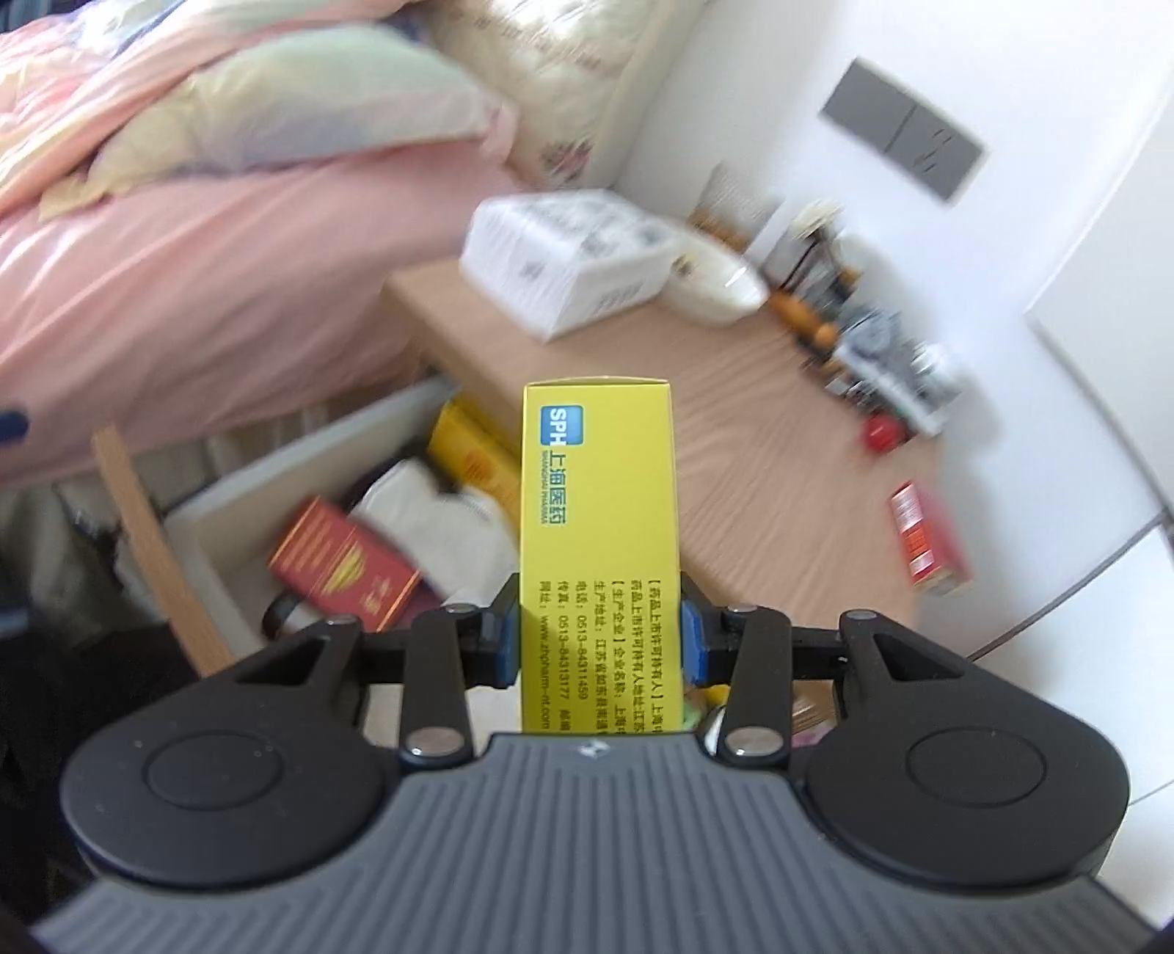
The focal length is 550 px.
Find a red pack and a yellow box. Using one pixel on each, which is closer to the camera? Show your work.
Red pack: at (935, 561), depth ≈ 31.8 cm
Yellow box: at (601, 561), depth ≈ 12.1 cm
Compare the depths: 12.1 < 31.8
Answer: yellow box
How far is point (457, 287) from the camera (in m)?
0.33
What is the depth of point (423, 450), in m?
0.37
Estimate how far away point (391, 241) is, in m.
0.43
